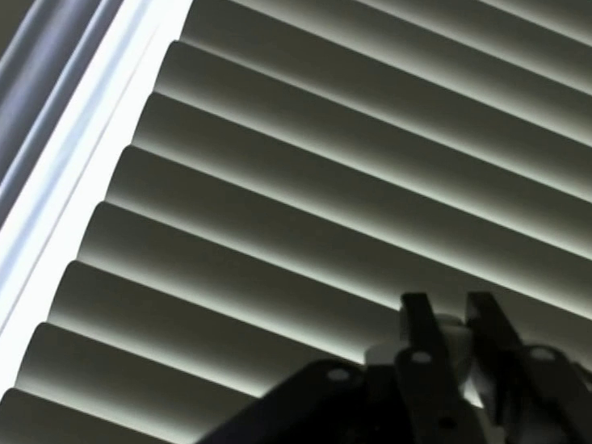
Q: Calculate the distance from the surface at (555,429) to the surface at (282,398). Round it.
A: My estimate is 5 cm.
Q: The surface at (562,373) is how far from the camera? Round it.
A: 11 cm, roughly.
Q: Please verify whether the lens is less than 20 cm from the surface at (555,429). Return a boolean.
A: true
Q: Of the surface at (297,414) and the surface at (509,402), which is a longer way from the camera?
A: It would be the surface at (509,402).
